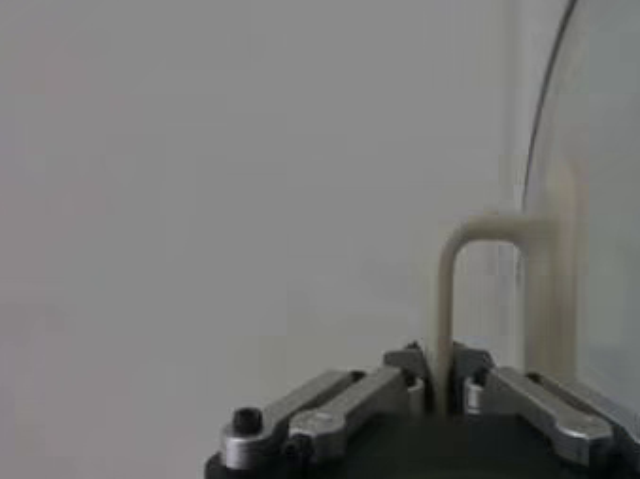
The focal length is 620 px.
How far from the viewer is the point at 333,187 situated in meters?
0.588

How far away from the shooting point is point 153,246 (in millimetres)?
597

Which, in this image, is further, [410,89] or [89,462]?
[89,462]

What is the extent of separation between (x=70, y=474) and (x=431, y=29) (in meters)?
0.537

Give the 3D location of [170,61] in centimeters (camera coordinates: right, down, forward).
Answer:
(-13.1, -16.0, 57.2)

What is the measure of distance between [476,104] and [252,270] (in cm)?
26.5

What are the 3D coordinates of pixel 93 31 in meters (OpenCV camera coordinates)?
(-0.197, -0.184, 0.568)

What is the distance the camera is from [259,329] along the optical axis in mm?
609

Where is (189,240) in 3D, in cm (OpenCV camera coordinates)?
(-11.7, 0.0, 59.6)

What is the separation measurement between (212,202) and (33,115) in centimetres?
17.0

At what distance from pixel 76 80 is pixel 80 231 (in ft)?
0.440

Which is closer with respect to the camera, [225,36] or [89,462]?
[225,36]

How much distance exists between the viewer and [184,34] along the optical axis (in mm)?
568

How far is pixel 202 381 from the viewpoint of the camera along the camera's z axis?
617mm

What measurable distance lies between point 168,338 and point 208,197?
13.8 cm

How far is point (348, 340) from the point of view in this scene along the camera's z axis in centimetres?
61.1

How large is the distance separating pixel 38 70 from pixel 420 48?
33.9 cm

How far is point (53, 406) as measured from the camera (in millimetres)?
621

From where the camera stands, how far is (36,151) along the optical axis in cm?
58.4

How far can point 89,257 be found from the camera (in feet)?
1.966

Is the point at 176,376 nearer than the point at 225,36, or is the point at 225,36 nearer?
the point at 225,36
